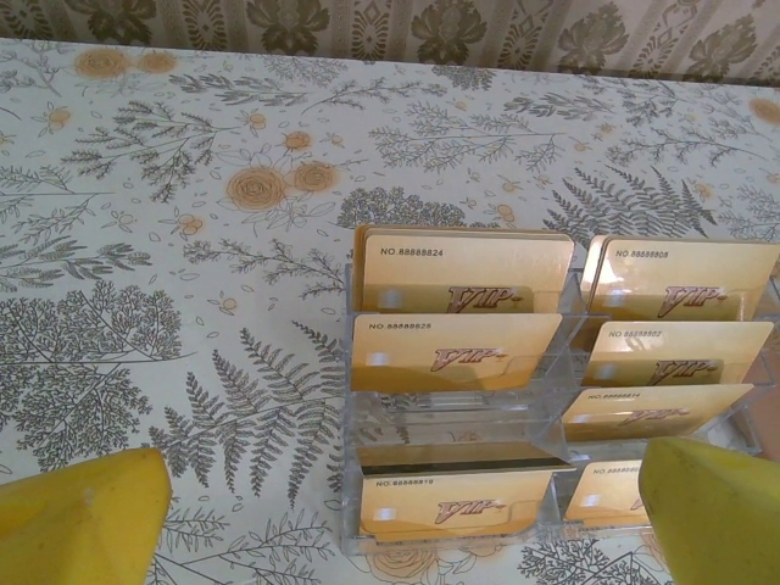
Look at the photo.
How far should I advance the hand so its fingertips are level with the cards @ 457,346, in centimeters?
The along-axis distance from the fingertips to the cards @ 457,346 works out to 10.2cm.

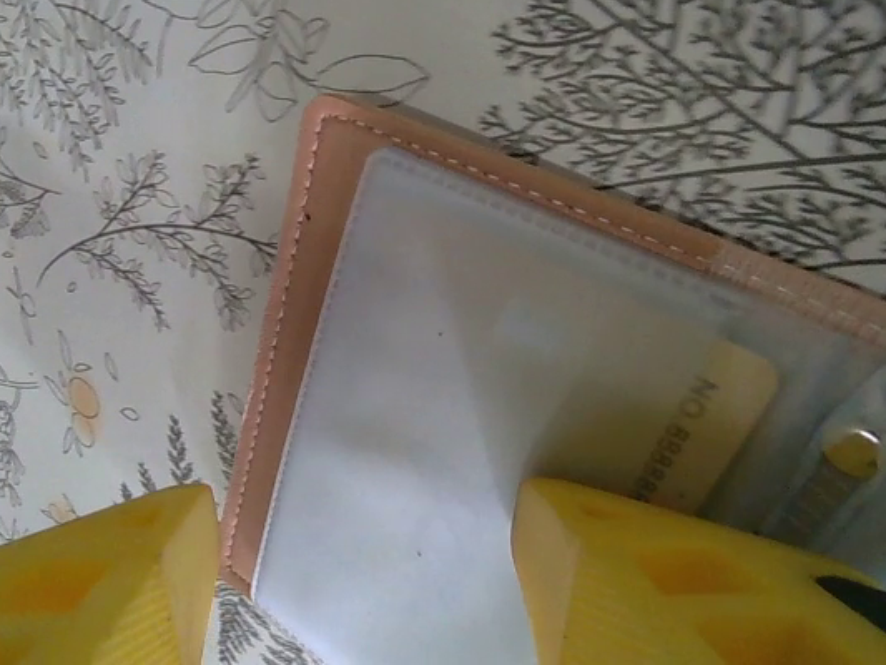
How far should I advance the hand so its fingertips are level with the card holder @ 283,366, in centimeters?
The along-axis distance from the fingertips to the card holder @ 283,366 works out to 3.0cm.

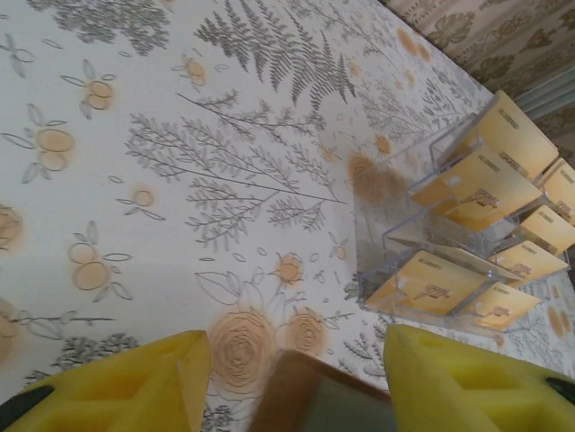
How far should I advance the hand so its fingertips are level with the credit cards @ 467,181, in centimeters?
The along-axis distance from the fingertips to the credit cards @ 467,181 works out to 13.9cm.

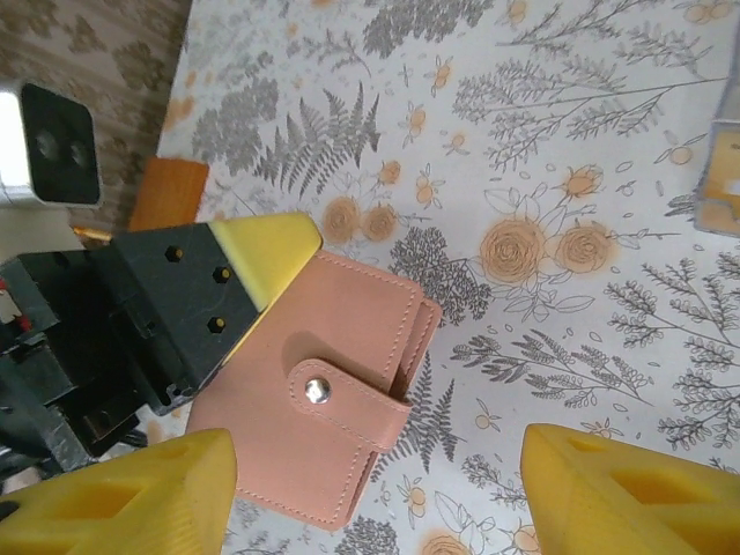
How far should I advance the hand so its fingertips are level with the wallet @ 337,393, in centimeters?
The along-axis distance from the fingertips to the wallet @ 337,393 works out to 6.9cm.

